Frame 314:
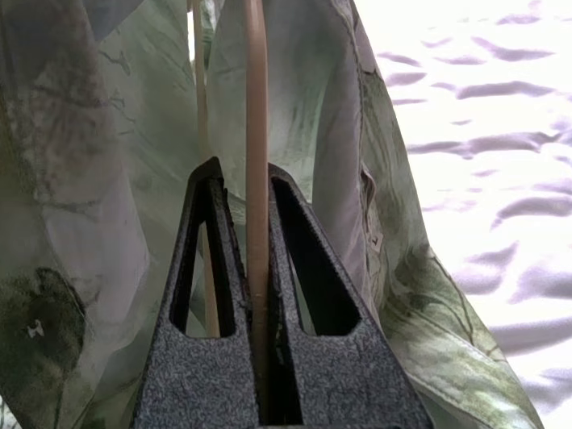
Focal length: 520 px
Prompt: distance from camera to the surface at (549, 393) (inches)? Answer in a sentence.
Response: That's 11.2 inches.

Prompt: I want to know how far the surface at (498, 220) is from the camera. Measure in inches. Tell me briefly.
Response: 14.5 inches from the camera.

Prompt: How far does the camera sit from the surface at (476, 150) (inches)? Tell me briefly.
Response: Looks like 16.2 inches.

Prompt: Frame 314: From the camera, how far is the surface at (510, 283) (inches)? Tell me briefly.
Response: Roughly 13.1 inches from the viewpoint.

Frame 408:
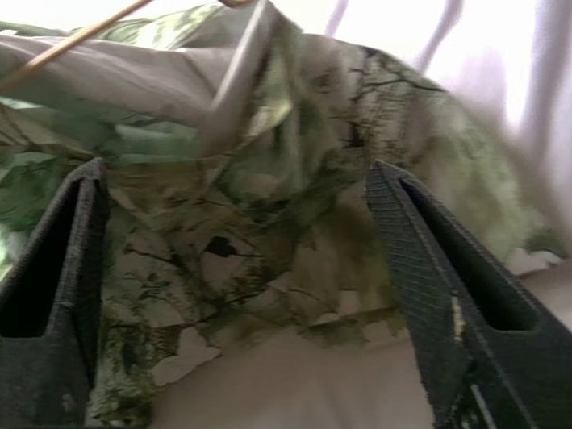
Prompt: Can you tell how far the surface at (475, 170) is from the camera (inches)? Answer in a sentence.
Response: I'd say 13.0 inches.

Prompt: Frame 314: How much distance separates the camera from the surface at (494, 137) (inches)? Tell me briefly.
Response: 16.6 inches.

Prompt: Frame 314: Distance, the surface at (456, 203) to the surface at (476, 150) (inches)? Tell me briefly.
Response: About 2.4 inches apart.

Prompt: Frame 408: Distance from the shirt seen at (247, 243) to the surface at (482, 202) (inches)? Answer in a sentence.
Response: I get 5.8 inches.

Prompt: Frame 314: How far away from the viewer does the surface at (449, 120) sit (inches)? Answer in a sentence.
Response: Its depth is about 17.3 inches.

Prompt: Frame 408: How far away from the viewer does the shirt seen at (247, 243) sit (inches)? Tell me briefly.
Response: Somewhere near 13.9 inches.

